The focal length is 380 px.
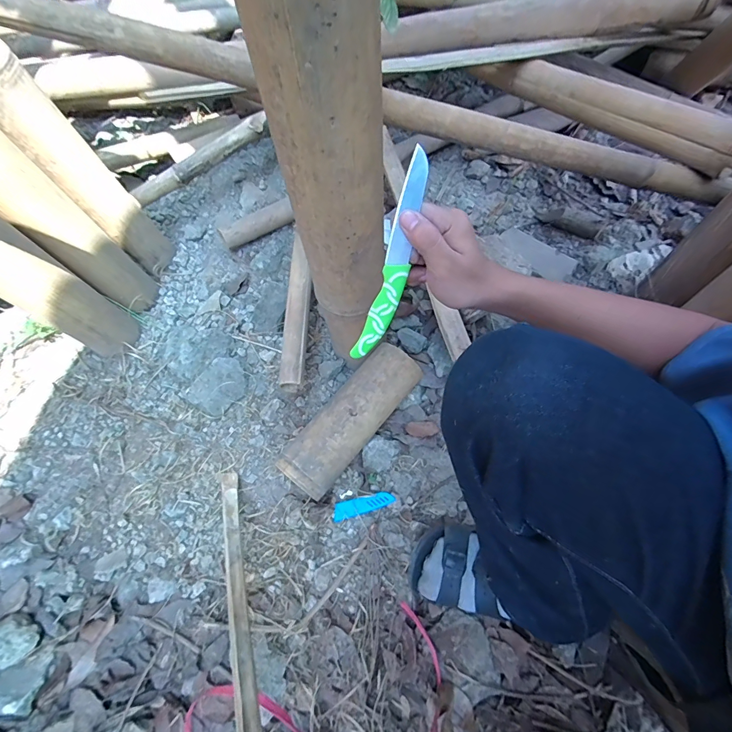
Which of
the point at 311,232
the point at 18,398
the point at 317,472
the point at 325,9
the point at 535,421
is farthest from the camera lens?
the point at 18,398

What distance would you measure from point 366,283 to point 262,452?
349 millimetres

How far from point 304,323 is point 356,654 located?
18.75 inches

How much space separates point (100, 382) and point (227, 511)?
36.9 cm

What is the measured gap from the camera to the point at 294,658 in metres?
0.530

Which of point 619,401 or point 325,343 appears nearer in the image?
point 619,401

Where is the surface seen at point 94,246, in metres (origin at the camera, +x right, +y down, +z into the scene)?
(-0.435, -0.191, 0.600)

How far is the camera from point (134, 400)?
0.678 m

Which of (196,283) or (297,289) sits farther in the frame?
(196,283)

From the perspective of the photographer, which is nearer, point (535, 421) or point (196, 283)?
point (535, 421)

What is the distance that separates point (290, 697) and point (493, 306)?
0.573 m

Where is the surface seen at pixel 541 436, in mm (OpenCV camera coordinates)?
(99, 39, 211)

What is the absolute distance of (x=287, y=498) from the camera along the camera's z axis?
24.03 inches

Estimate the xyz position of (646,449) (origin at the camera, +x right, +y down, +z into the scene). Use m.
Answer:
(0.164, 0.049, 0.220)

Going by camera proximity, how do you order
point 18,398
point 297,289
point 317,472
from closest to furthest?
point 317,472 → point 297,289 → point 18,398

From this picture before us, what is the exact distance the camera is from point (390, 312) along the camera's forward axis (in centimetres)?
34.0

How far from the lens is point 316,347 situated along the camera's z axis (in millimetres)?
706

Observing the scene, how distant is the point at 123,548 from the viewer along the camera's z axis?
1.970 feet

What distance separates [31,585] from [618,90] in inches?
46.77

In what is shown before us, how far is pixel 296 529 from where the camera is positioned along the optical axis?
1.950ft

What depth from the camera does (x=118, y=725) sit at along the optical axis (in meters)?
0.506

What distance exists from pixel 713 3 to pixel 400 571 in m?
1.165

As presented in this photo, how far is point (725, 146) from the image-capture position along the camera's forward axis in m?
0.484
